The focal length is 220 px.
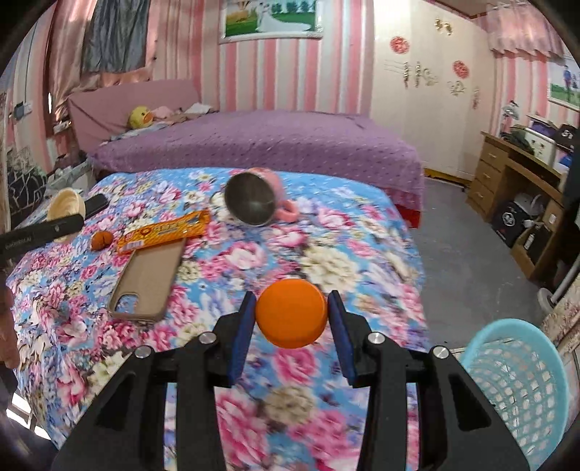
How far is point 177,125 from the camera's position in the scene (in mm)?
1529

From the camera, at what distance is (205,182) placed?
1.317 feet

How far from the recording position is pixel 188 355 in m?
0.061

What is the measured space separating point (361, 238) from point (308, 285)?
18.0 centimetres

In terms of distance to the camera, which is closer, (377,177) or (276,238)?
(276,238)

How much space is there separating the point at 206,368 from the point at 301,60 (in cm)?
301.1

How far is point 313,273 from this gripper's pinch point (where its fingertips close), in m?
0.104

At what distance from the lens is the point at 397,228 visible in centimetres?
33.5

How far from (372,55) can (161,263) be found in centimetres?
261.4

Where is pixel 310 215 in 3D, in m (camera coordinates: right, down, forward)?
(0.029, -0.033, 0.322)

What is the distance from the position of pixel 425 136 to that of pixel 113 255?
260.0cm

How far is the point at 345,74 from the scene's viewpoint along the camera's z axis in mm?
2134

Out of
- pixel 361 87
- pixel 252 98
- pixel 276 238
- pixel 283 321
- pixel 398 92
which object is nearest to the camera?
pixel 283 321

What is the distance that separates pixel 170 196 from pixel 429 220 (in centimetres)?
151.7

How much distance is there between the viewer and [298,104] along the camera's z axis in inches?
96.69

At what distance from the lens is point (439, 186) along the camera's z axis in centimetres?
190.7

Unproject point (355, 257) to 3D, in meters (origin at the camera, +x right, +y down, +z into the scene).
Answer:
(0.073, 0.022, 0.244)

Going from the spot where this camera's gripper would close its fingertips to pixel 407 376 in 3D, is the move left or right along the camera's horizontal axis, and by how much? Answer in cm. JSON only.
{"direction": "right", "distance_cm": 4.0}

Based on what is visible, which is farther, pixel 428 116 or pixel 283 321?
pixel 428 116

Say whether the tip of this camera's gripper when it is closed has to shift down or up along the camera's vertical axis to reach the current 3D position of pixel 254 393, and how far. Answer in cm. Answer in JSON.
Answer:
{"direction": "down", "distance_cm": 7.7}

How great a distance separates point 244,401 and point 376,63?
96.95 inches

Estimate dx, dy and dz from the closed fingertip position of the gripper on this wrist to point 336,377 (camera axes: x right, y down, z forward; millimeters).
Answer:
(33, 69, 13)

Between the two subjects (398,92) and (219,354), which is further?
(398,92)

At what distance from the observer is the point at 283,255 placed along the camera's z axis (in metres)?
0.255

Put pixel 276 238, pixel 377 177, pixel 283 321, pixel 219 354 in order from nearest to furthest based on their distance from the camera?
pixel 219 354 → pixel 283 321 → pixel 276 238 → pixel 377 177

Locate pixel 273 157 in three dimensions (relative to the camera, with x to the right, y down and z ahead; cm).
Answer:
(-7.4, -35.4, 93.1)

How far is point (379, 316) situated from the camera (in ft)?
0.611
